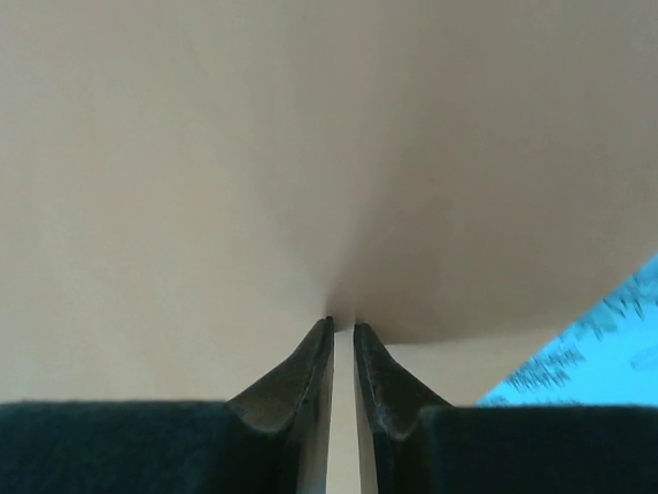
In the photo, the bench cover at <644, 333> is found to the right of the gripper.
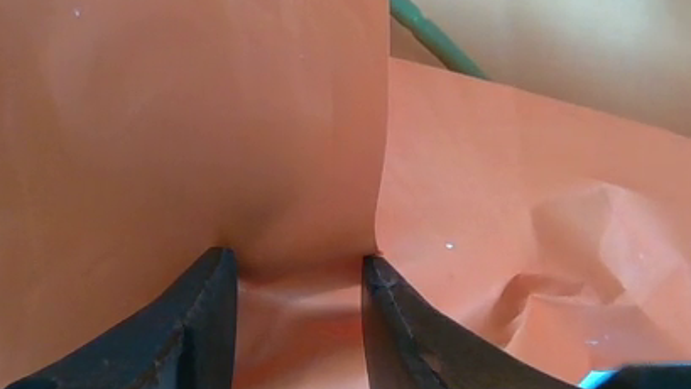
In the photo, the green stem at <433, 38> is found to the right of the gripper.
